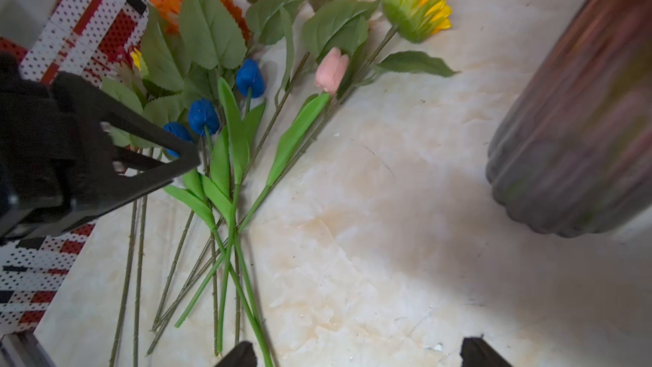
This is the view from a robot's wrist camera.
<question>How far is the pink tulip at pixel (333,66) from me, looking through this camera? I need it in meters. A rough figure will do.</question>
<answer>Roughly 0.28 m</answer>
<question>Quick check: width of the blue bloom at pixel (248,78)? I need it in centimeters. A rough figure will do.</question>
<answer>Roughly 3 cm</answer>
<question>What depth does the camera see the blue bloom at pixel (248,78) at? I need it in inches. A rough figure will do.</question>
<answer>Roughly 13 in</answer>
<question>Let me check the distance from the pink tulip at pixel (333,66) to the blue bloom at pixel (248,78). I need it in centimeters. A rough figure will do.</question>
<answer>Roughly 12 cm</answer>
